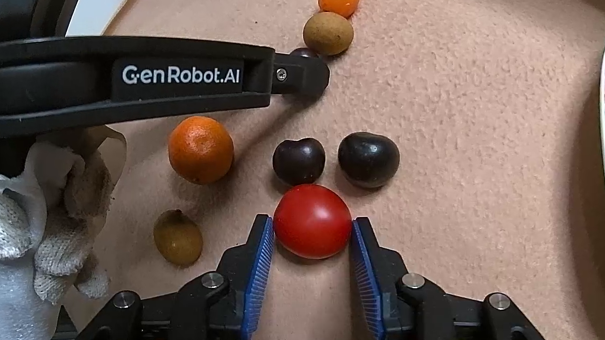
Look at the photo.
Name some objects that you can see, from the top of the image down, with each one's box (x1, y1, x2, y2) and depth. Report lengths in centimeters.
- brownish green fruit: [303, 12, 354, 56], 14.6 cm
- large orange fruit: [168, 116, 234, 184], 14.4 cm
- dark cherry: [338, 132, 400, 189], 11.9 cm
- dark cherry: [272, 138, 326, 186], 13.1 cm
- brownish green fruit: [153, 209, 203, 268], 13.6 cm

